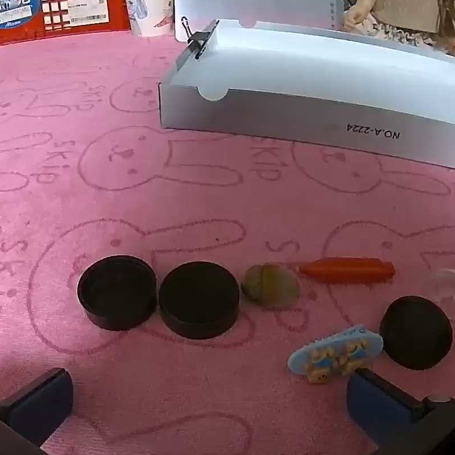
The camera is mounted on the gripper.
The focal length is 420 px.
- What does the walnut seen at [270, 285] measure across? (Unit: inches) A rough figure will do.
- around 1 in
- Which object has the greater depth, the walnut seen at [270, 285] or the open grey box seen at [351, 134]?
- the open grey box
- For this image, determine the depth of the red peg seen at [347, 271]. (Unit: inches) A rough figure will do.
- around 7 in
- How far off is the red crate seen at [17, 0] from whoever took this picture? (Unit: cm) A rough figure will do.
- around 49 cm
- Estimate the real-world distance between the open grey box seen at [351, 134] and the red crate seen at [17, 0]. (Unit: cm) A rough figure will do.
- around 54 cm
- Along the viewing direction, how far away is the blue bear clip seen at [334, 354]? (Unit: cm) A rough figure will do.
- around 15 cm
